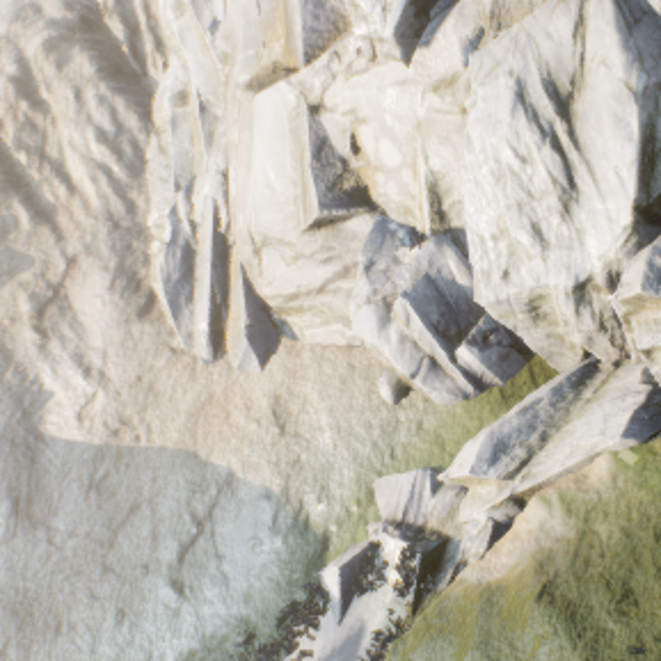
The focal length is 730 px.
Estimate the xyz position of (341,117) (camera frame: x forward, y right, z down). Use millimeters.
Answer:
(19094, 436, -5413)

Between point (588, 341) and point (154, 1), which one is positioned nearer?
point (588, 341)

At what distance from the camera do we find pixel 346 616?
15418 mm

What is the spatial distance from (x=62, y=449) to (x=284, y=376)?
30.4 feet

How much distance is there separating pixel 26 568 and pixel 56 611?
231cm

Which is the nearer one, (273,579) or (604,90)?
(604,90)

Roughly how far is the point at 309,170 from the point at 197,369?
780 centimetres

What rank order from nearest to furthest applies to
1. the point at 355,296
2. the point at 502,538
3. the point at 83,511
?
the point at 502,538 < the point at 355,296 < the point at 83,511

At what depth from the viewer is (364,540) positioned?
16221 millimetres

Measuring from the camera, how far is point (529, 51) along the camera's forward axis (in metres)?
14.1

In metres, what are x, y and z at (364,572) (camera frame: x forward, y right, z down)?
(15.59, 0.82, 5.18)

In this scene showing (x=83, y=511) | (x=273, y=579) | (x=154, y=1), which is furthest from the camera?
(x=154, y=1)

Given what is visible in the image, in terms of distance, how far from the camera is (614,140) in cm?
1197

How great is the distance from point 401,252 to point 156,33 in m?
19.6

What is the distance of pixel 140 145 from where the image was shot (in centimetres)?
3079

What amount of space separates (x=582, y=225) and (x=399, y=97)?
678 cm

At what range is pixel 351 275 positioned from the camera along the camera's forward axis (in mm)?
19761

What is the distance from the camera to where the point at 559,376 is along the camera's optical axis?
14204 millimetres

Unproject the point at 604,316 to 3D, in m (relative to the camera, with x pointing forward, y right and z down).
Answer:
(12.64, 5.01, -0.25)

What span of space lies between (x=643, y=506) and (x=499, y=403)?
5.06 metres

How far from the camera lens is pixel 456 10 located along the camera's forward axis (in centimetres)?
1600

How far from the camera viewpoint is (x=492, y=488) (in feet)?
45.3
